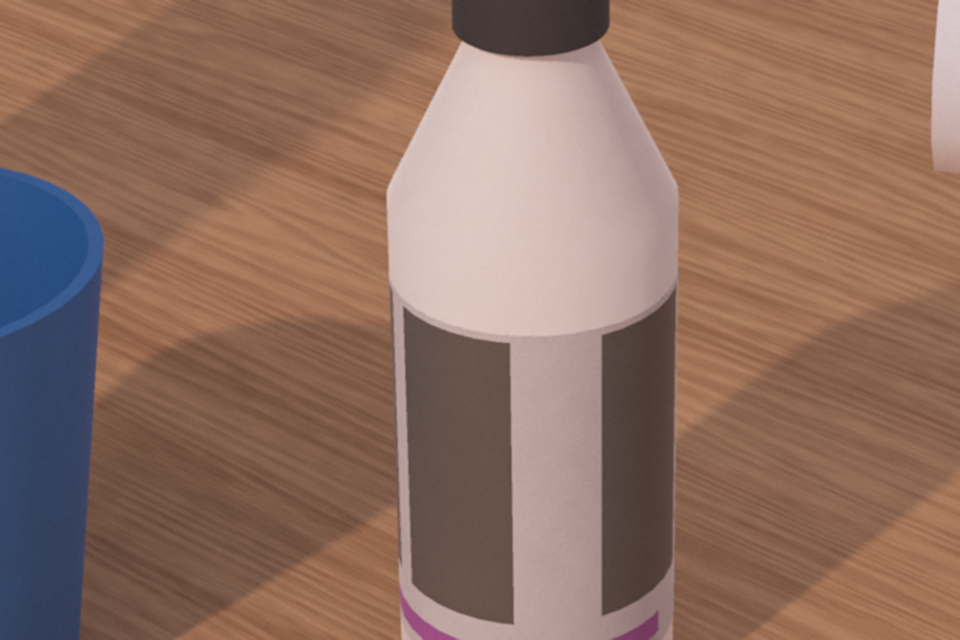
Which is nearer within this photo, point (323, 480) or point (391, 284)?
point (391, 284)

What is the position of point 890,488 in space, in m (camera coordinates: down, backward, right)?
(0.038, -0.770, 0.094)

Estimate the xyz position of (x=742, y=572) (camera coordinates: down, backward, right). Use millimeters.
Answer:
(55, -740, 58)

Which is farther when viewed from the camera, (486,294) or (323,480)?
(323,480)

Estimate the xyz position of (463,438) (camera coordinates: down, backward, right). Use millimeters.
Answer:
(23, -654, -3)

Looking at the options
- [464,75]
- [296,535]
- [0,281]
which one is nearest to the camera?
[464,75]

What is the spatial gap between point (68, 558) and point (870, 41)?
1.253 feet

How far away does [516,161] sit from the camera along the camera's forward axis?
0.630 metres

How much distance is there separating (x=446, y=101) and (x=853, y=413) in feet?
0.644

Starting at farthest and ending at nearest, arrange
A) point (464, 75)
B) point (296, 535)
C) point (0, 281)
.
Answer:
point (296, 535), point (0, 281), point (464, 75)

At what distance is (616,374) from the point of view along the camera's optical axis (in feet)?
2.127

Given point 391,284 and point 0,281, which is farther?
point 0,281

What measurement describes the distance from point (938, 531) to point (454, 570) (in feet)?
0.445

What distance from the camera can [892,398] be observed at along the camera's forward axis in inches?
31.68

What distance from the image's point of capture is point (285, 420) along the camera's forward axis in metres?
0.801

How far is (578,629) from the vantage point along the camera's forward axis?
673 millimetres

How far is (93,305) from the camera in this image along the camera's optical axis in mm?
660

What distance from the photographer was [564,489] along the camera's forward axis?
0.656m

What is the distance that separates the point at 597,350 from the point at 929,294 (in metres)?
0.225

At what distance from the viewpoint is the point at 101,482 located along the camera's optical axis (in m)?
0.778

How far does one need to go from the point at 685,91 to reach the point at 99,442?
239mm

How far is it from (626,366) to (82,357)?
0.350 ft

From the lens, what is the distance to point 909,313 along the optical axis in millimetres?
841
